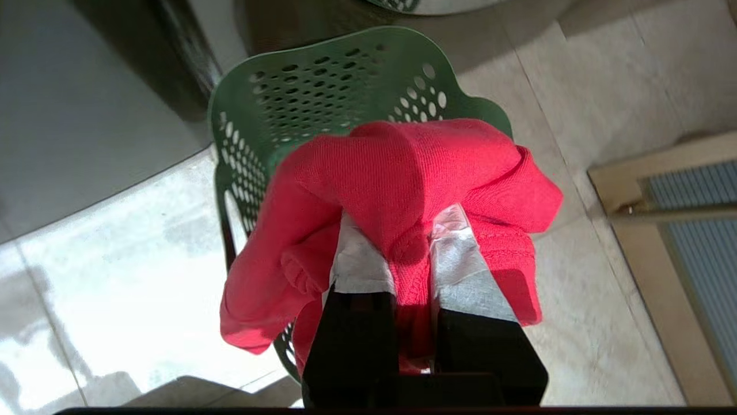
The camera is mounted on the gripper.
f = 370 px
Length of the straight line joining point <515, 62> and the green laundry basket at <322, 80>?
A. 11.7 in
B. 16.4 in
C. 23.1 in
C

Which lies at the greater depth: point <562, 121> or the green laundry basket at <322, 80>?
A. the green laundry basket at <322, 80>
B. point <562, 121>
B

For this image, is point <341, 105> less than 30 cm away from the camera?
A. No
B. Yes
A

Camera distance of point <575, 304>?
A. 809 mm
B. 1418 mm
A

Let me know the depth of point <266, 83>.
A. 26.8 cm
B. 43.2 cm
B

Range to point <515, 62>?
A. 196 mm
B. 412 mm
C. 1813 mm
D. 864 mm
D

